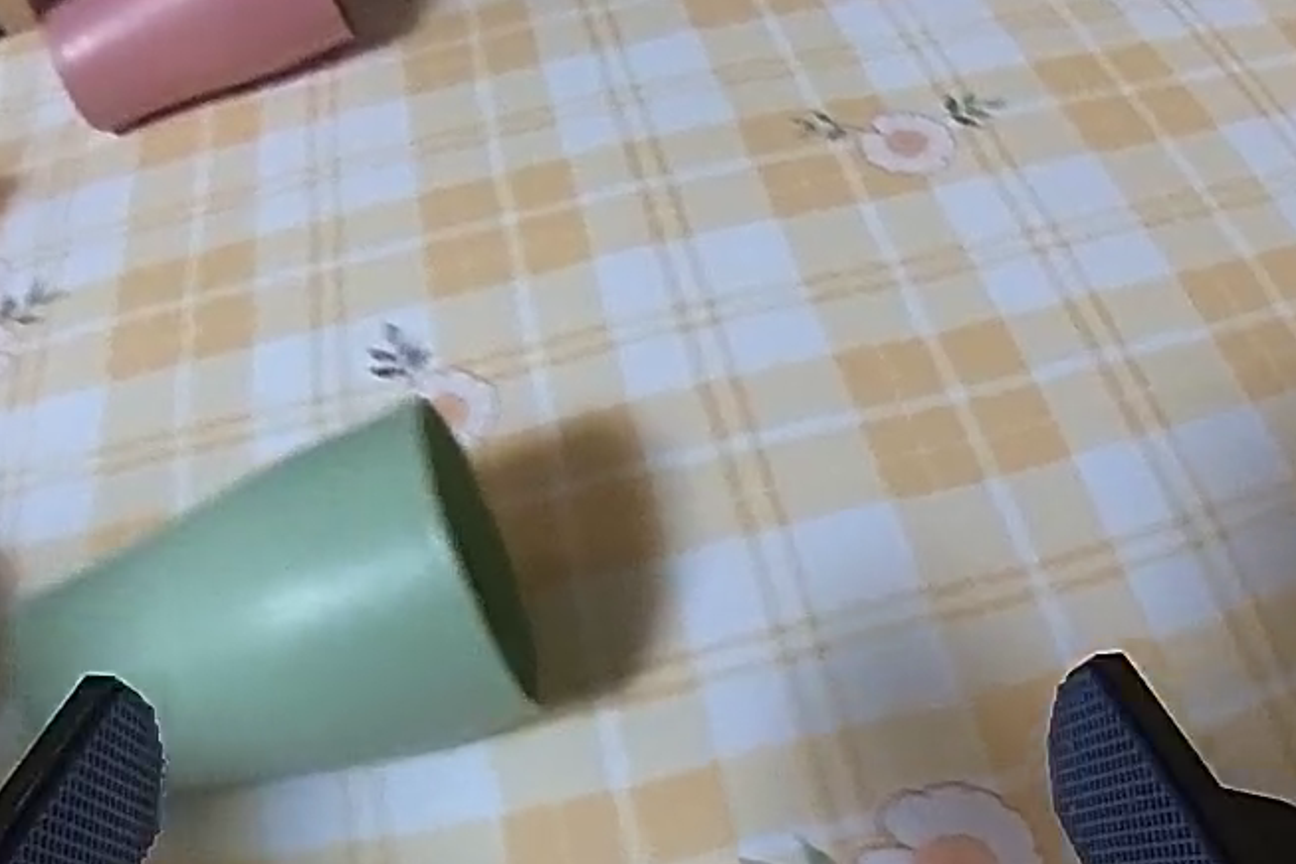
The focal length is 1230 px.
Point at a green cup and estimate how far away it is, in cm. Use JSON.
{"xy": [333, 613], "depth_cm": 22.3}
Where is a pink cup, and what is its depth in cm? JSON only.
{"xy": [213, 4], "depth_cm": 40.7}
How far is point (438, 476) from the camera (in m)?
0.262
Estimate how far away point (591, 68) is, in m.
0.418
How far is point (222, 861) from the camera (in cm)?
25.5
